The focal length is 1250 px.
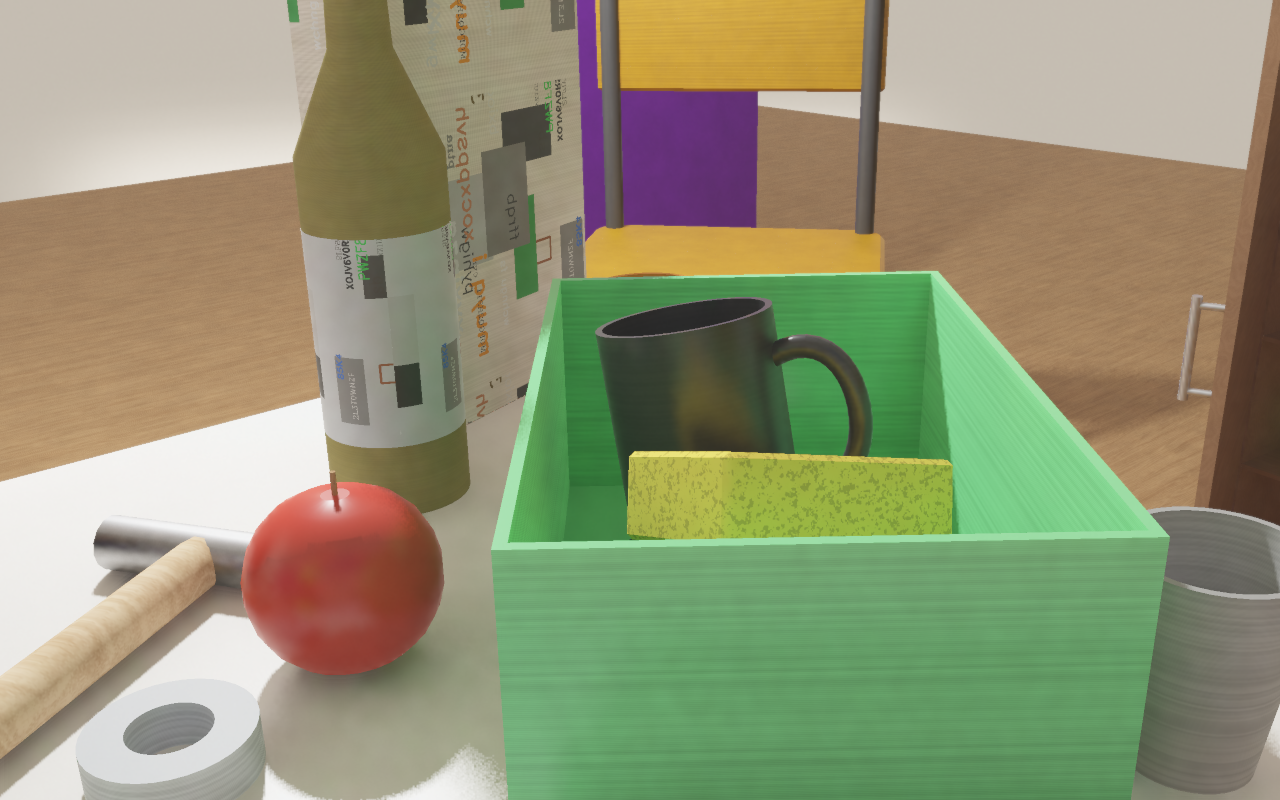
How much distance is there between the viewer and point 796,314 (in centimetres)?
65.0

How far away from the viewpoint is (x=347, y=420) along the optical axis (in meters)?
0.65

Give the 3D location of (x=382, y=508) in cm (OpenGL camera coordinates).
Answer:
(-10.4, -4.4, -50.5)

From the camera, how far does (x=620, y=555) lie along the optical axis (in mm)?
368

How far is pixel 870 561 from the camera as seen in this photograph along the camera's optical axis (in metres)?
0.37

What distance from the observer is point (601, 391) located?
66.5 cm

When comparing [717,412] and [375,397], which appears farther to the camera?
[375,397]

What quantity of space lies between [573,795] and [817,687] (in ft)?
0.28

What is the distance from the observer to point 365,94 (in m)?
0.59

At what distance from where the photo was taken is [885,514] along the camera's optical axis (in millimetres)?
447

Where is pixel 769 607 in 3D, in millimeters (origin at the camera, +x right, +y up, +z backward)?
(39, -62, -375)

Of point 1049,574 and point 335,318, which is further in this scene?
point 335,318

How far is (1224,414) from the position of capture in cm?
132.2

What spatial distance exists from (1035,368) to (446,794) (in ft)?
7.82

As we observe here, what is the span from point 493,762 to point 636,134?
1.86 meters

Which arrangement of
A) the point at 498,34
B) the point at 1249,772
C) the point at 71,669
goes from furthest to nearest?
the point at 498,34 → the point at 71,669 → the point at 1249,772

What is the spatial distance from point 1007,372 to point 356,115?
32.3 centimetres

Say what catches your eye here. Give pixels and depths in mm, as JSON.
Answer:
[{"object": "hammer", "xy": [120, 615], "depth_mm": 526}]
